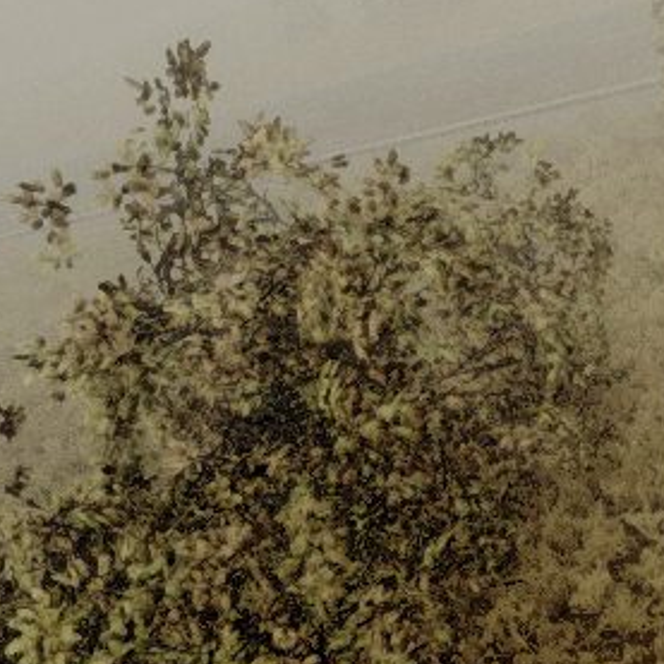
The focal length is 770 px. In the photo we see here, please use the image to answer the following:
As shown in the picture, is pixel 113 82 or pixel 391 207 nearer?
pixel 391 207

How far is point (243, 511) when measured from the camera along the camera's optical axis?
5.74 metres

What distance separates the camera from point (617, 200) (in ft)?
44.5

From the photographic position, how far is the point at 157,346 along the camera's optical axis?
5646 millimetres

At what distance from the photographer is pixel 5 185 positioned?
33234 mm

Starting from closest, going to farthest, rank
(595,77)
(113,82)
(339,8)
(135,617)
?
(135,617), (595,77), (339,8), (113,82)

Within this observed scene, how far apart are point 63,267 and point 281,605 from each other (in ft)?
62.7

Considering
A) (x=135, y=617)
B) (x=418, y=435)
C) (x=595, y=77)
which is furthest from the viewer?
(x=595, y=77)

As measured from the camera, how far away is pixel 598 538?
768 centimetres

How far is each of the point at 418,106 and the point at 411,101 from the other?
25.6 inches

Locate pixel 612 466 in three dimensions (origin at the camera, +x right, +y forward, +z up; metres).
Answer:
(3.46, 8.88, -1.64)

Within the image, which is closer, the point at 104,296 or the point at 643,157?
the point at 104,296

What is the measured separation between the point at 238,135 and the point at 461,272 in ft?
75.2

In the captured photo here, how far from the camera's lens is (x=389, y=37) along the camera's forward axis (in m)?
30.3

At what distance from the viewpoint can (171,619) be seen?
4.72 metres

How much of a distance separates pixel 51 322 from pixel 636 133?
1380cm

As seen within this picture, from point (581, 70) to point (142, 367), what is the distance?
56.8ft

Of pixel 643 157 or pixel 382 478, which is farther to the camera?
pixel 643 157

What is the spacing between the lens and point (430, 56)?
86.3ft

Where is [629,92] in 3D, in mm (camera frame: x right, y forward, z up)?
(7093, 17475, 5679)

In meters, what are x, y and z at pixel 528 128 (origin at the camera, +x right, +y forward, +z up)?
(4.84, 18.21, 4.92)

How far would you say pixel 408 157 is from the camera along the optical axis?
1951cm

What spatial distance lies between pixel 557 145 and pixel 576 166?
220 cm
